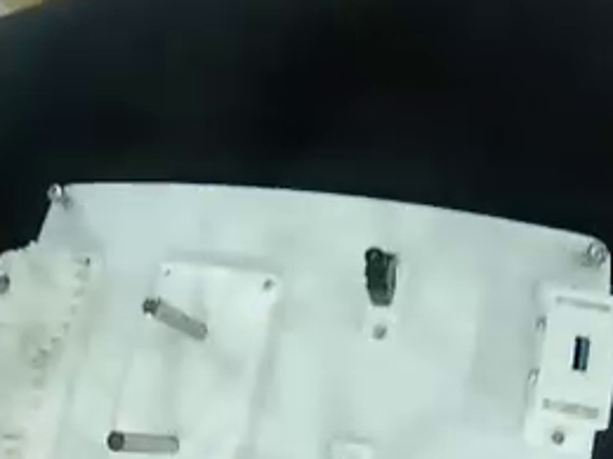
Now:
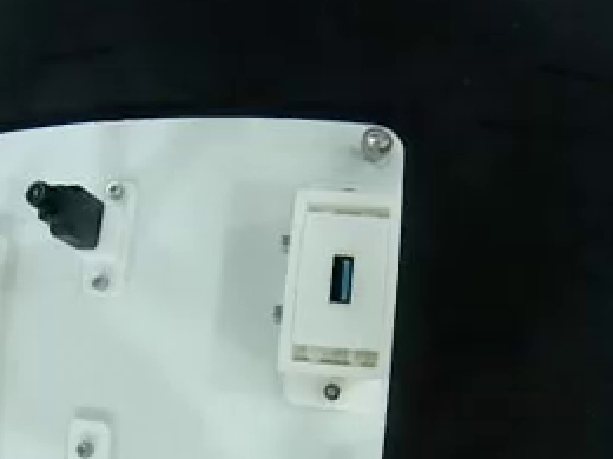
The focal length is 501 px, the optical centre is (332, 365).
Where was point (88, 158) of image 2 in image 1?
[363, 228]
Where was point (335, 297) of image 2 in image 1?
[576, 366]
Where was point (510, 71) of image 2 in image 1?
out of view
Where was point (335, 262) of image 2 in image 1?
[576, 340]
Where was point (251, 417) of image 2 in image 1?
[493, 453]
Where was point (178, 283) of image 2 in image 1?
[443, 343]
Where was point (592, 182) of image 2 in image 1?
out of view
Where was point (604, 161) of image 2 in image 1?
out of view
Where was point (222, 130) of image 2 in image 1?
[477, 225]
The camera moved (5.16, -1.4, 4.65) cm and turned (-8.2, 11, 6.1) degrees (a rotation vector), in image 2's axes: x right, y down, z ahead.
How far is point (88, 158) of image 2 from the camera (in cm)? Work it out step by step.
Match in image 1: (363, 228)
Lens distortion: too large to triangulate
Estimated depth: about 15.2 cm
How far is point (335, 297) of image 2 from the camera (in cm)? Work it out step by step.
Match in image 1: (576, 366)
Lens distortion: too large to triangulate
Estimated depth: about 12.8 cm
